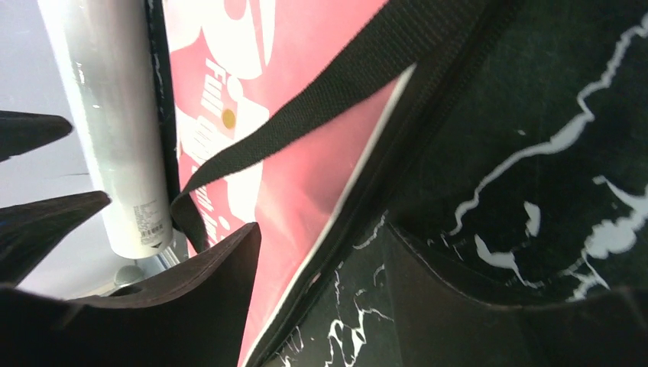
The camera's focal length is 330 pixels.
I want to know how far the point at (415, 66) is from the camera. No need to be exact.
114 mm
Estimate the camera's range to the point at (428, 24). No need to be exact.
106 mm
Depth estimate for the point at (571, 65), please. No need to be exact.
87 mm
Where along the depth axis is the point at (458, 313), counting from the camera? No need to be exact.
64 mm
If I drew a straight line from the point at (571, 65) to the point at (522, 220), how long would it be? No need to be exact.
48 mm
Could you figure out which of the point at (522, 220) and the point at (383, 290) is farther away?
the point at (383, 290)
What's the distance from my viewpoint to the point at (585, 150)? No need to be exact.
90 mm
